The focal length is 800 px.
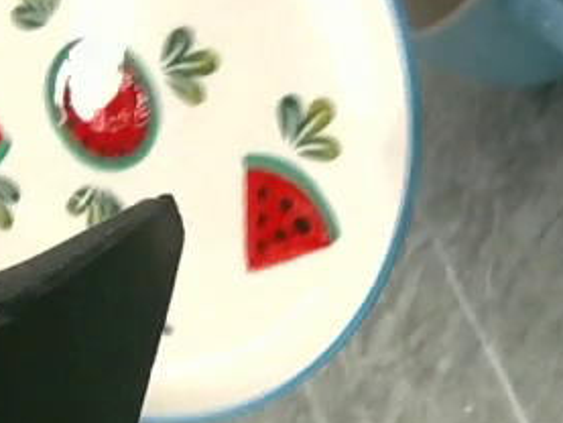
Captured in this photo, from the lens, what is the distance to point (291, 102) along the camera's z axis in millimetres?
223

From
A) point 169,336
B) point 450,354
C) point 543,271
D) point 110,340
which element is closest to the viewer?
point 110,340

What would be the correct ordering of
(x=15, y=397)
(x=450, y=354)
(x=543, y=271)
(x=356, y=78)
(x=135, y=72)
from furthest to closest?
1. (x=450, y=354)
2. (x=543, y=271)
3. (x=135, y=72)
4. (x=356, y=78)
5. (x=15, y=397)

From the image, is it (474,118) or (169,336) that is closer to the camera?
(169,336)

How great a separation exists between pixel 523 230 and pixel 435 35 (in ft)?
0.383

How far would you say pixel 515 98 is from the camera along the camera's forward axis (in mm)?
361

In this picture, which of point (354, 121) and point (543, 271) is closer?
point (354, 121)

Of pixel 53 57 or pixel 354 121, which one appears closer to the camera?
pixel 354 121

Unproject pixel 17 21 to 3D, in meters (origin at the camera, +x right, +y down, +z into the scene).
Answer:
(-0.082, -0.060, 0.262)

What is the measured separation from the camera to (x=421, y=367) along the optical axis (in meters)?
0.380

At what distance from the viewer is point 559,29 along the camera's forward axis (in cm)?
24.8

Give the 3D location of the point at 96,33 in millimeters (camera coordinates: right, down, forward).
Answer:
(-55, -54, 249)

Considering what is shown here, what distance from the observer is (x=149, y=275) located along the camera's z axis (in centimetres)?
14.3

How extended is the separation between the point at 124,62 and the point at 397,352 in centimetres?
21.0

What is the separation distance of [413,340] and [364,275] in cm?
17.5

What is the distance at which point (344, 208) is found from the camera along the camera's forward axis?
22.3cm

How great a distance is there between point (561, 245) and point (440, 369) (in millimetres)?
84

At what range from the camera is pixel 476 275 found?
0.364 metres

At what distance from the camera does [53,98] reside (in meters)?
0.266

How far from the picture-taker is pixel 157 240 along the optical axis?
14.5cm

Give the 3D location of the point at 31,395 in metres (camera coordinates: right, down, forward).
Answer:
(-0.030, 0.022, 0.105)

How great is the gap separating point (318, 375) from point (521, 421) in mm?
121

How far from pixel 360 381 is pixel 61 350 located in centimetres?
30.7
